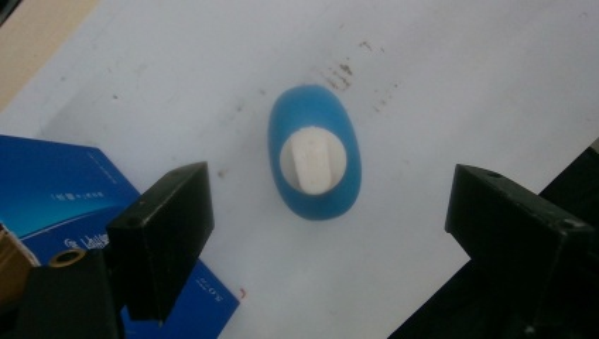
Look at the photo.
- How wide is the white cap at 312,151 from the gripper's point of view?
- approximately 3.1 cm
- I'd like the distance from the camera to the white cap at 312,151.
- approximately 14.1 cm
